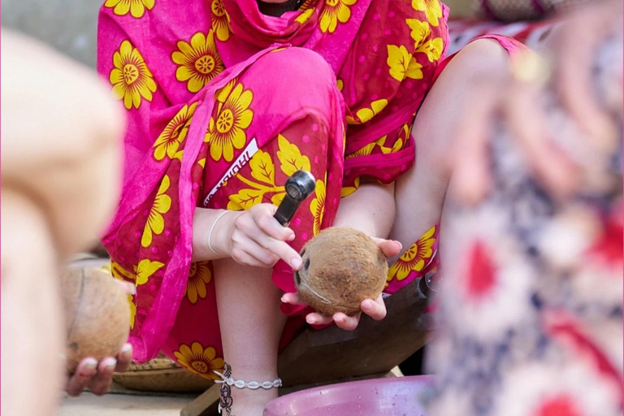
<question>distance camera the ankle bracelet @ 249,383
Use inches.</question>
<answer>Roughly 65.7 inches.</answer>
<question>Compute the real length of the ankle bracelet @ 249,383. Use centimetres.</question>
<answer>Roughly 9.6 centimetres.</answer>
